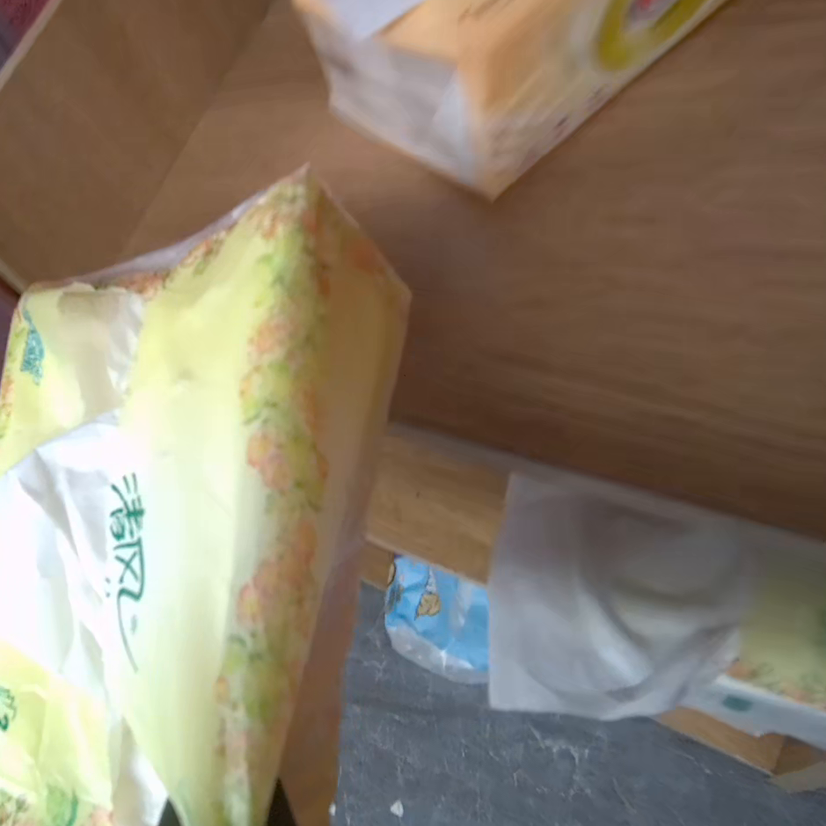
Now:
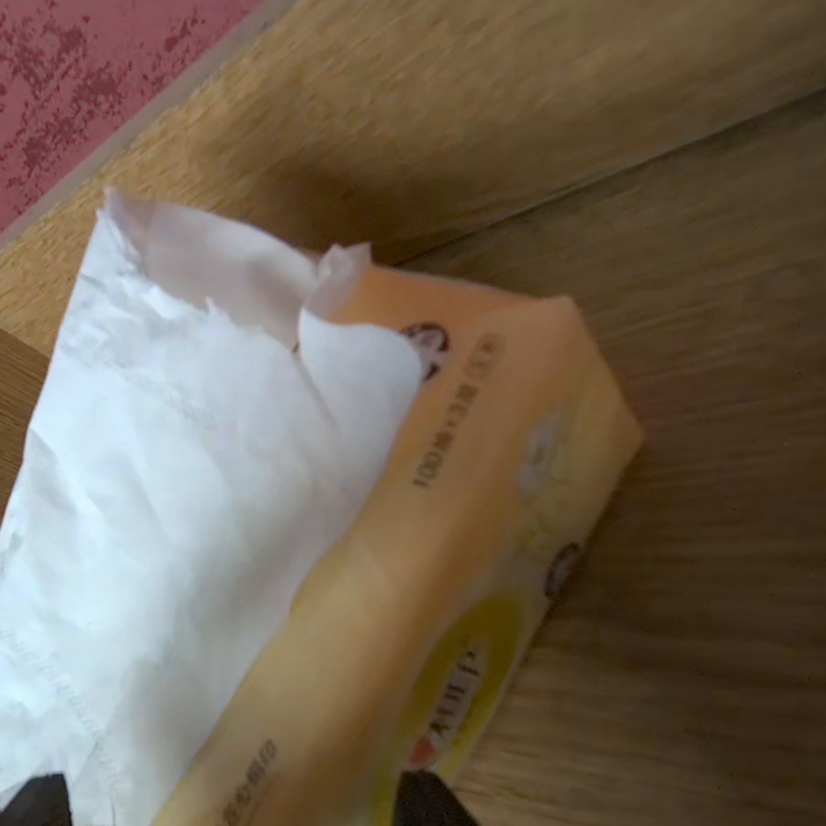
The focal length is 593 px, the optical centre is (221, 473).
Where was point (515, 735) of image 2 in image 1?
[676, 64]
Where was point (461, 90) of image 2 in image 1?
out of view
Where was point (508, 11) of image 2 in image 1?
out of view
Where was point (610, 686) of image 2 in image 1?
[761, 28]
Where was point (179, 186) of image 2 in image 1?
out of view
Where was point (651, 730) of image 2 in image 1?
[781, 43]
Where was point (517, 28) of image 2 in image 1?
out of view
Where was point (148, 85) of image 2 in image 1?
out of view
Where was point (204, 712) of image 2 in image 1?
out of view
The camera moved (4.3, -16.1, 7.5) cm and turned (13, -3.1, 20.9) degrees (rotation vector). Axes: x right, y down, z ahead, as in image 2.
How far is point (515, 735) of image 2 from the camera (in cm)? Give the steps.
Match in image 1: (676, 64)
Lens distortion: small, but non-square pixels can throw off triangulation
Depth ≈ 11.7 cm
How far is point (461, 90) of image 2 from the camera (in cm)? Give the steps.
Match in image 1: out of view, so can't triangulate
Depth ≈ 13.4 cm
